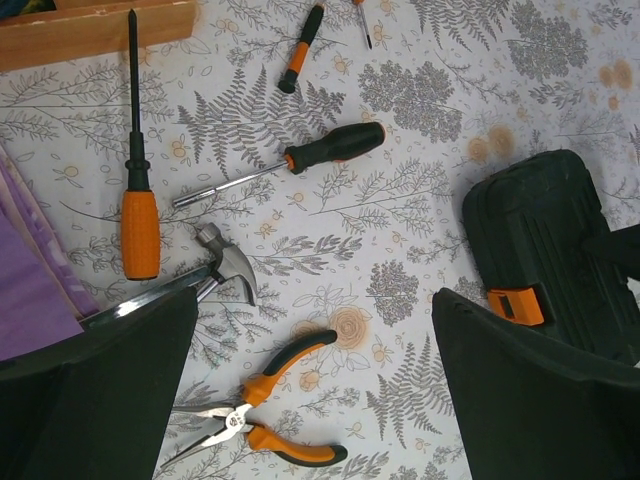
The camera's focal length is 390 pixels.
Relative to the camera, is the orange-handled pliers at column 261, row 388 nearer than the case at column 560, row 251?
Yes

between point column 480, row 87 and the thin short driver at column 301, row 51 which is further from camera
Point column 480, row 87

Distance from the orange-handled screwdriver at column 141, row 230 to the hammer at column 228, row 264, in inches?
2.7 in

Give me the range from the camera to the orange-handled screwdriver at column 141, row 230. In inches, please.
10.7 in

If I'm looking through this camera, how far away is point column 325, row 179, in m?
0.361 m

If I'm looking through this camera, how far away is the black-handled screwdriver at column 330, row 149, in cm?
33.7 cm

